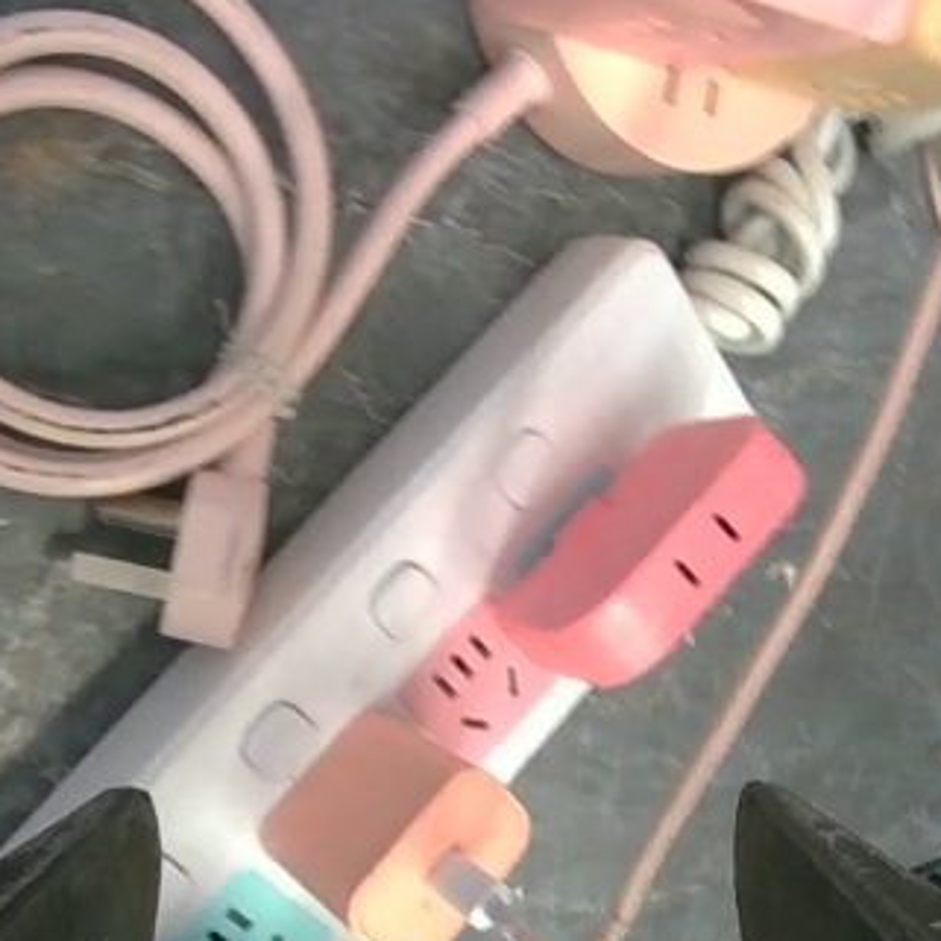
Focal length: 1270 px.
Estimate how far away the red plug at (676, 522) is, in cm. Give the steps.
True size: about 6.4 cm
Edge pixels: (550, 664), (763, 427)
Size in pixels = sqrt((763 - 550)^2 + (664 - 427)^2) = 319 px
Depth = focal length * true size / size in pixels = 1270 * 6.4 / 319 = 25.5 cm
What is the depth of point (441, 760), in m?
0.260
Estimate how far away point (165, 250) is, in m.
0.264
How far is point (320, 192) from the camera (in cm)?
25.5
